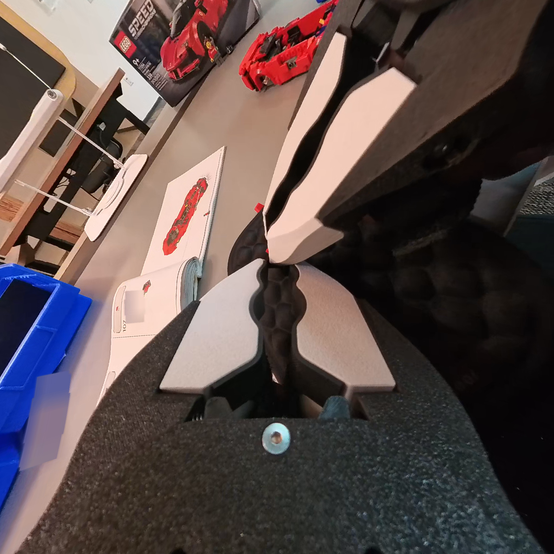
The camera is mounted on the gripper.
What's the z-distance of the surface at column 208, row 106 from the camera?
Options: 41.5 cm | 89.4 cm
41.5 cm
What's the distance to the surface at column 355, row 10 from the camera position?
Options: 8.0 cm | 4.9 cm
8.0 cm
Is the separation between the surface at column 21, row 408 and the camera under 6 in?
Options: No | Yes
No
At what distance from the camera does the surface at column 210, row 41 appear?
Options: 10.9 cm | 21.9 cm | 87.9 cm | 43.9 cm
43.9 cm
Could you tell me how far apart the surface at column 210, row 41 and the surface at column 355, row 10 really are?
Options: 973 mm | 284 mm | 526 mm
526 mm
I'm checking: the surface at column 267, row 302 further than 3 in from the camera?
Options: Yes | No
Yes
